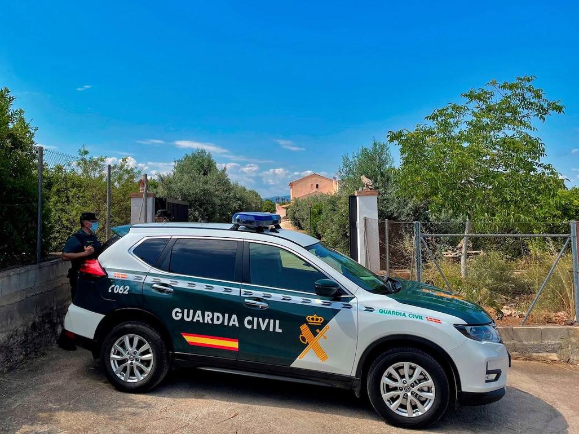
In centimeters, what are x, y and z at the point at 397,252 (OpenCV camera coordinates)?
(291, 96, 1199)

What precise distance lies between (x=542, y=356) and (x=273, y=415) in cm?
402

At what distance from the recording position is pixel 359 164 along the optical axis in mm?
17138

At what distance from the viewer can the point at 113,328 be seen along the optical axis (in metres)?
4.56

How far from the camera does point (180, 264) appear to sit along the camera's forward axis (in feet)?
15.2

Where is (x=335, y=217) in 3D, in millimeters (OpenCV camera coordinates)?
(1574, 12, 15072)

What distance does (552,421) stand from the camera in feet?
14.1

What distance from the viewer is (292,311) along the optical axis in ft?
13.8

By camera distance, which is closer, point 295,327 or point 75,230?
point 295,327

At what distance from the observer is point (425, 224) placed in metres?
14.7

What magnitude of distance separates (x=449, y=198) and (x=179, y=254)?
6033 millimetres

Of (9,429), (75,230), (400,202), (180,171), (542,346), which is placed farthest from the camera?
(180,171)

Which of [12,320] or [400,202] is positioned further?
[400,202]

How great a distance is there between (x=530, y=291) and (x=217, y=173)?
21.2m

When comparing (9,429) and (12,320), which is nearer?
(9,429)

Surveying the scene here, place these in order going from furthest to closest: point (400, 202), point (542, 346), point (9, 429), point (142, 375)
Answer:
point (400, 202)
point (542, 346)
point (142, 375)
point (9, 429)

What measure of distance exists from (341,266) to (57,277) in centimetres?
411

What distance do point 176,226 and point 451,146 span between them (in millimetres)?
6022

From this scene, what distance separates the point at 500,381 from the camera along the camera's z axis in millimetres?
4049

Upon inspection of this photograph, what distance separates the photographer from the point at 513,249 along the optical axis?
10.6 metres

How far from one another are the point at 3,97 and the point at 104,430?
4.74 m

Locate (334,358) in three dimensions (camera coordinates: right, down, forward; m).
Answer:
(0.41, 1.33, 4.12)

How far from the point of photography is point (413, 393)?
3.97m
